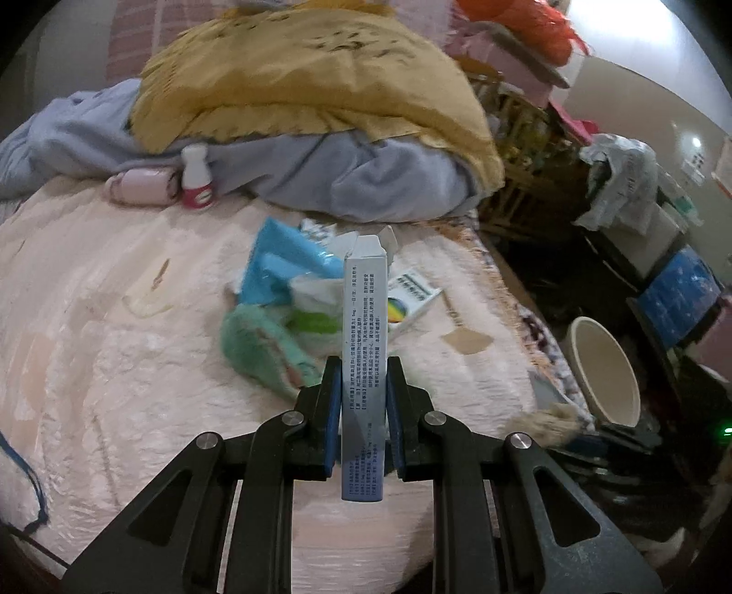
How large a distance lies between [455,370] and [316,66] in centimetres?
45.2

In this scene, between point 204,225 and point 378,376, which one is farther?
point 204,225

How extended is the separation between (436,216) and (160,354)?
44.7cm

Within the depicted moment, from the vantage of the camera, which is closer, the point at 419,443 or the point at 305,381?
the point at 419,443

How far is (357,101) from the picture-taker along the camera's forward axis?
34.2cm

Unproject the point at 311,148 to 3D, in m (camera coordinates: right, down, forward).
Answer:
(-0.073, -0.220, 0.367)

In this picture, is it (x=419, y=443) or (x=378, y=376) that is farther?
(x=378, y=376)

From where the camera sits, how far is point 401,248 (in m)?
0.421

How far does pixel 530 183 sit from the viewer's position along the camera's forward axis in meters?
1.021

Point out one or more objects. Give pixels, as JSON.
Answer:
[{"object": "pink bedspread", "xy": [115, 320]}]

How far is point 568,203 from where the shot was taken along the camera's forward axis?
3.685ft

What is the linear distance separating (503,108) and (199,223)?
1.028 m

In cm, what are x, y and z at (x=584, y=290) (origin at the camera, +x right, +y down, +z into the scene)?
(121.5, -4.4, 118.5)

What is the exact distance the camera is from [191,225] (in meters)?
0.360

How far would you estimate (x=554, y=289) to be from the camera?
52.40 inches

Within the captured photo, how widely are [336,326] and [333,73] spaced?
0.355 meters

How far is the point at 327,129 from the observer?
1.192 feet

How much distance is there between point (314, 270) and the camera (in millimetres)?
270
